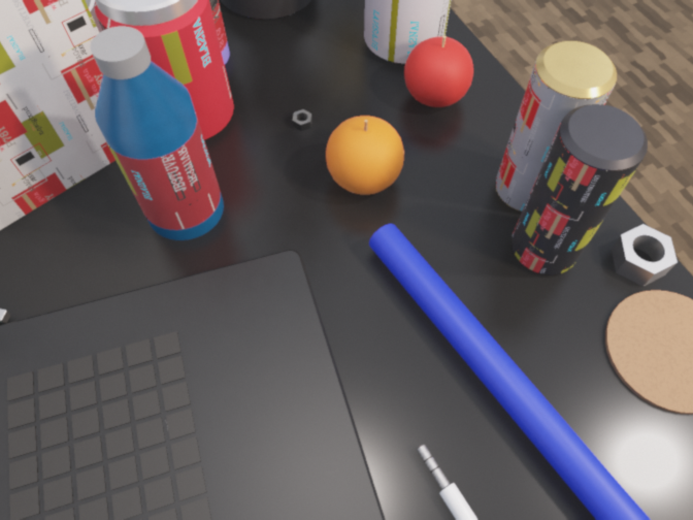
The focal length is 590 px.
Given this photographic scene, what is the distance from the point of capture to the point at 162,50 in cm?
42.7

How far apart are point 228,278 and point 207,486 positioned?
0.476 ft

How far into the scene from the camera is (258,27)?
0.597 meters

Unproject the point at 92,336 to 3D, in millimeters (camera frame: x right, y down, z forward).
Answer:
(-175, 53, 413)

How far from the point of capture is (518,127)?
422 millimetres

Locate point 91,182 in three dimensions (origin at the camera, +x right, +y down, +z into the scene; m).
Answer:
(-0.211, -0.065, 0.497)

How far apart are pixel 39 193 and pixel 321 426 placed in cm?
29.3

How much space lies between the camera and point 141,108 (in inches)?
14.19

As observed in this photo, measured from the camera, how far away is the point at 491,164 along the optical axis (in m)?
0.505

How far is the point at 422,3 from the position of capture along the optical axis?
506 mm

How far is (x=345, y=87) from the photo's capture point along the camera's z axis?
55.4 cm

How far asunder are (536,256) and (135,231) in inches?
12.25

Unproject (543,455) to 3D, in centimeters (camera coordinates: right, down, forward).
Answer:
(12.7, 12.5, 37.0)

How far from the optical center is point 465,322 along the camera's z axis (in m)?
0.401

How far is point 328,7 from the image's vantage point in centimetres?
61.3

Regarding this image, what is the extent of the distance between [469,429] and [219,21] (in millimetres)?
410

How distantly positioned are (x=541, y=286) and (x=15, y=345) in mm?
378
